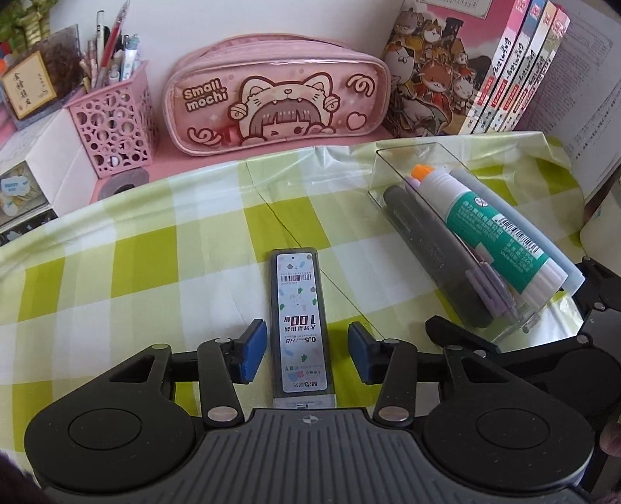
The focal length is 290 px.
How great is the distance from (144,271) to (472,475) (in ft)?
0.705

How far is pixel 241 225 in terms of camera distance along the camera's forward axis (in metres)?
0.215

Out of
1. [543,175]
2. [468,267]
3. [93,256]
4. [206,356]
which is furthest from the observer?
[543,175]

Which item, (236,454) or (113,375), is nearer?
(236,454)

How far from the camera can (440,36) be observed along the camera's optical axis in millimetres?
203

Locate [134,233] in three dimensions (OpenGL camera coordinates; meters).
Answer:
(-0.143, 0.023, -0.205)

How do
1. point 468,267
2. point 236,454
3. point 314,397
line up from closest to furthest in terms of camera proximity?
point 236,454 → point 314,397 → point 468,267

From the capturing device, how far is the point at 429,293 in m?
0.188

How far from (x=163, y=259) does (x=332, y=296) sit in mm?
124

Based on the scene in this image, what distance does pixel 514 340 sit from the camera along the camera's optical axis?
165mm

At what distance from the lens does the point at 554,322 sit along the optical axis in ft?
0.565

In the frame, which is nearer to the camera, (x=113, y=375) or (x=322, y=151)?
(x=113, y=375)

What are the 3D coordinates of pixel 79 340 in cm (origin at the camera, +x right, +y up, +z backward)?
(-16.0, -5.5, -14.9)

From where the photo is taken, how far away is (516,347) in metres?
0.162

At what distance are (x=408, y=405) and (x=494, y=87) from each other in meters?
0.268

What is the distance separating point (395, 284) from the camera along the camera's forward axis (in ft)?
0.628

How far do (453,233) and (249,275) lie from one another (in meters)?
0.137

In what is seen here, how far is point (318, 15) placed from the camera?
0.781 ft

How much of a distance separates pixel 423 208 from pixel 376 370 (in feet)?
0.415

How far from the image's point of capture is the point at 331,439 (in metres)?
0.052

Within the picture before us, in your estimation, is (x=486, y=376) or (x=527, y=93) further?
(x=527, y=93)

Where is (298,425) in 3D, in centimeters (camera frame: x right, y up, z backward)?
(-0.3, -3.6, -5.7)

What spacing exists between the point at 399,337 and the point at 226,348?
110mm
